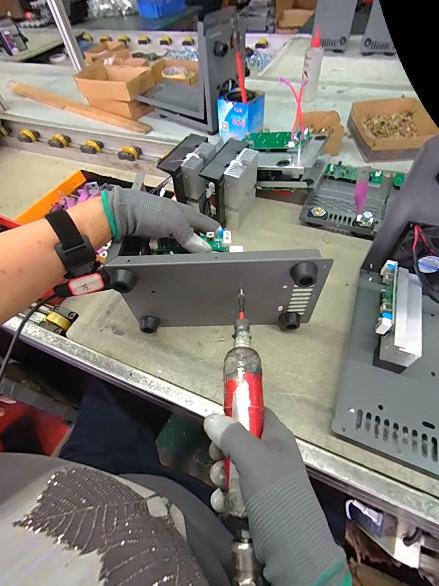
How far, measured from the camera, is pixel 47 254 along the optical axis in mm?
284

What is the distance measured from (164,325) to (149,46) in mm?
1893

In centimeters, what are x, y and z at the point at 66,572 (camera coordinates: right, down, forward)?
(-9.4, 17.3, 16.6)

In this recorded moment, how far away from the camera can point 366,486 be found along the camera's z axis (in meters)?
0.300

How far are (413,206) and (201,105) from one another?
2.104ft

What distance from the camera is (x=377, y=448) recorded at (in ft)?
1.018

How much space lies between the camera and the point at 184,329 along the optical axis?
43.4cm

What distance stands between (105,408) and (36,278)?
37.4cm

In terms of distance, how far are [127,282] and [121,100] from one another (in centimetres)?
81.1

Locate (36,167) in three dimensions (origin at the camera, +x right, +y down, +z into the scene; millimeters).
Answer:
(-623, -427, 913)

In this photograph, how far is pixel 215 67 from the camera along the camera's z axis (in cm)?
66.9

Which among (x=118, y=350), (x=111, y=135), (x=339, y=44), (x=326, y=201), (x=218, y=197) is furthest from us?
(x=339, y=44)

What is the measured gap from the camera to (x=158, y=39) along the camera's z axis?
59.71 inches

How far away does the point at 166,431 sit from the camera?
995 millimetres

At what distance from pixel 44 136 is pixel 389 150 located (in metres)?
1.062

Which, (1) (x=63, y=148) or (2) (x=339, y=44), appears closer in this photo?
(1) (x=63, y=148)

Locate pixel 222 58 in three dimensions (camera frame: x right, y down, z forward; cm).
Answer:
(0.8, -58.1, 66.6)

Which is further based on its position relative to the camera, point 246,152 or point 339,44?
point 339,44

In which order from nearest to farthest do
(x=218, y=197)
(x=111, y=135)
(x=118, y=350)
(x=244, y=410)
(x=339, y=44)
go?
1. (x=244, y=410)
2. (x=118, y=350)
3. (x=218, y=197)
4. (x=111, y=135)
5. (x=339, y=44)

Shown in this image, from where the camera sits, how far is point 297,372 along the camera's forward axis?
381 mm

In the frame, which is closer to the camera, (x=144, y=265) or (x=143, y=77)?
(x=144, y=265)

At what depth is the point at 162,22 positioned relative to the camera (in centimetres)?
169.9

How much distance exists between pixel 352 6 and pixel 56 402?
1.704 meters
